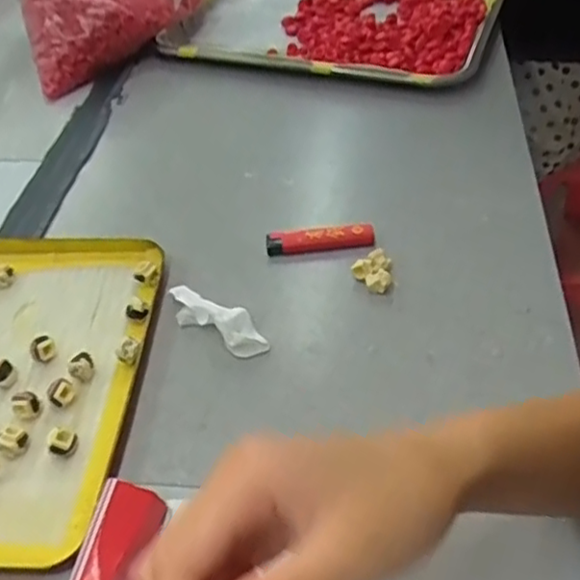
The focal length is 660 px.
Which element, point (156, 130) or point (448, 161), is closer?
point (448, 161)

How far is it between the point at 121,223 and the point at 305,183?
0.152m

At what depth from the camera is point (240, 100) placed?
60.8 centimetres

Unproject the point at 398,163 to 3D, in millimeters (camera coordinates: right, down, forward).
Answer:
(92, -108, 560)

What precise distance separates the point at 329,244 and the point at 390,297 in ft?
0.203

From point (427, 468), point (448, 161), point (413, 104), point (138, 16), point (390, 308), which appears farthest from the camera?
point (138, 16)

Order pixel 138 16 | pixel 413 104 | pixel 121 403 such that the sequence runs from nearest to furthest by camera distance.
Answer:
pixel 121 403, pixel 413 104, pixel 138 16

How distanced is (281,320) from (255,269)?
50 mm

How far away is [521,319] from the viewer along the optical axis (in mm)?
424

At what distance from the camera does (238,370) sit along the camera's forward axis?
418 millimetres

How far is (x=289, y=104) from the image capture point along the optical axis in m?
0.603

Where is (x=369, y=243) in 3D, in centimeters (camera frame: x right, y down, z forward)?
(5.8, -3.4, 48.2)

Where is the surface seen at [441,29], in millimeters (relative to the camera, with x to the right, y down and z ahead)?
(151, -259, 652)

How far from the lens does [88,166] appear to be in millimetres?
578

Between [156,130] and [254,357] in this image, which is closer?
[254,357]

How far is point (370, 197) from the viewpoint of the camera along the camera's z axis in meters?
0.538

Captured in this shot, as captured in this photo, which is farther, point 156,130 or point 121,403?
point 156,130

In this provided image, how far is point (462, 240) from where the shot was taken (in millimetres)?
487

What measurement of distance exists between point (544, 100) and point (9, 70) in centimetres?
69.1

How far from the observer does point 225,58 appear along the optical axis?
649 mm

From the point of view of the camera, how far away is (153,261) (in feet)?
1.551

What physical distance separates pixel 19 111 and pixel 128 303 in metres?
0.307

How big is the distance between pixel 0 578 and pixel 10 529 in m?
0.034
